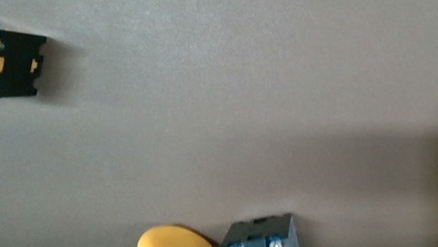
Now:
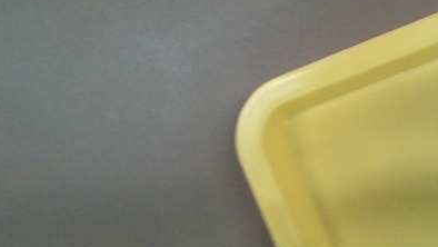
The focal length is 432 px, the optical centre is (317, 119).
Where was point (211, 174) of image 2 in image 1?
[419, 149]
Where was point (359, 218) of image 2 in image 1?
out of view
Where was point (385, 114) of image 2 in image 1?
out of view
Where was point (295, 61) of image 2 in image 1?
out of view
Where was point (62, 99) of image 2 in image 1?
out of view
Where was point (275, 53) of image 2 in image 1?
out of view
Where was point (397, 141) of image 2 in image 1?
out of view
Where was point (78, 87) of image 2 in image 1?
out of view
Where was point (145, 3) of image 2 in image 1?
out of view
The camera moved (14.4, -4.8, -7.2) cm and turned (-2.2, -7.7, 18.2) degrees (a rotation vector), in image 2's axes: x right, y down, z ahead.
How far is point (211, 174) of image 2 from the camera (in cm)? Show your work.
Match in image 1: (419, 149)
Lens distortion: small
Corrected for the turn = (419, 149) rotated by (2.2, 7.7, -18.2) degrees = (484, 89)
Shift in x = 484 − 211 = 273 px
Pixels from centre = 484 − 317 = 167 px
Depth = (focal length × move right − pixels from centre × move ahead) / shift = (432 × 14.4 − 167 × (-7.2)) / 273 = (6220.8 − (-1202.4)) / 273 = 7423.2 / 273 = 27.2 cm
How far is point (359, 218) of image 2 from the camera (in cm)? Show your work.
Match in image 1: out of view, so can't triangulate
Depth by eye ≈ 26.5 cm
